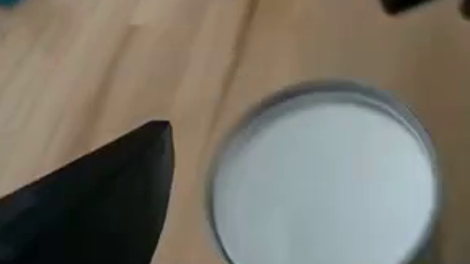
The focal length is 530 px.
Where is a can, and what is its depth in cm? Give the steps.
Position in the image: (323, 181)
Endpoints: (208, 215), (439, 215)
Apparent size = 439 - 208 = 231 px
Actual size ≈ 6.5 cm
Depth = focal length · actual size / apparent size = 530 · 6.5 / 231 = 14.9 cm
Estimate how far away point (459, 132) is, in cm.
26.1
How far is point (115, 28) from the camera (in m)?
0.588
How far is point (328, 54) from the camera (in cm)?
30.4
